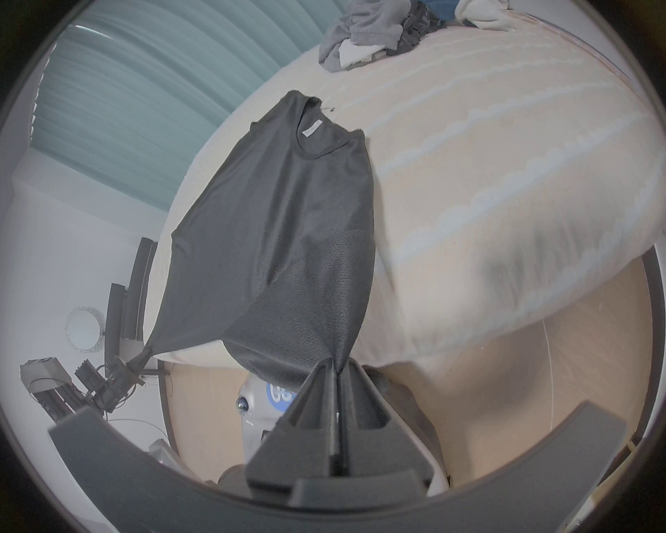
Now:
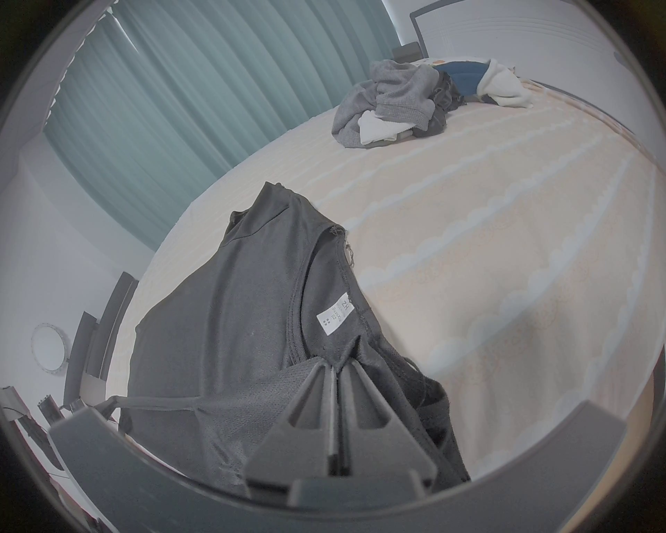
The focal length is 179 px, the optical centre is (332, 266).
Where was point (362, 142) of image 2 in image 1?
[342, 65]
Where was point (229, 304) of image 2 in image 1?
[243, 194]
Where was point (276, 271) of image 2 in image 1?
[276, 161]
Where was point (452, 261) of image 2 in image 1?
[392, 124]
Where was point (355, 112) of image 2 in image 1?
[335, 42]
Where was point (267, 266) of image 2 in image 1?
[270, 161]
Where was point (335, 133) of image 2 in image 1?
[321, 62]
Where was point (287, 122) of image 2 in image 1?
[279, 60]
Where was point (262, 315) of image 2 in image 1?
[267, 188]
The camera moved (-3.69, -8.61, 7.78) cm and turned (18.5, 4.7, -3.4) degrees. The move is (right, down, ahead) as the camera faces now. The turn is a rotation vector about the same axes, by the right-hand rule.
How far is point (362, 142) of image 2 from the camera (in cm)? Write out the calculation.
Same point in image 1: (342, 65)
Lens distortion: too large to triangulate
Depth by eye ≈ 27.8 cm
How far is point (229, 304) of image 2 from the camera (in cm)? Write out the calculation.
Same point in image 1: (243, 194)
Lens distortion: too large to triangulate
Depth by eye ≈ 19.9 cm
